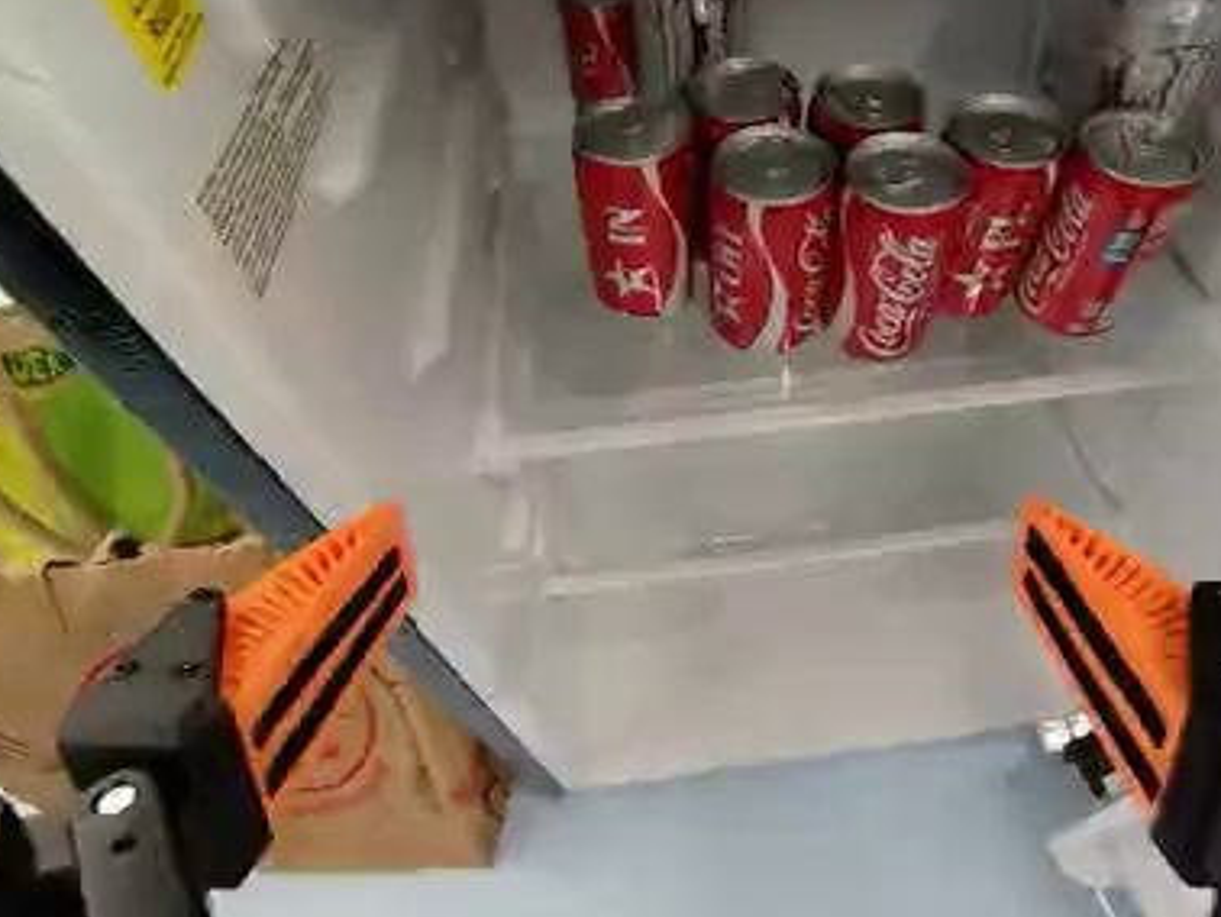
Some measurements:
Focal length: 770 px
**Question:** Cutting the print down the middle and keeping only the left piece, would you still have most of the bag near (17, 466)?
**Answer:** yes

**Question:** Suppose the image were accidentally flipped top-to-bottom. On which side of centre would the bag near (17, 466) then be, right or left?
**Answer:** left

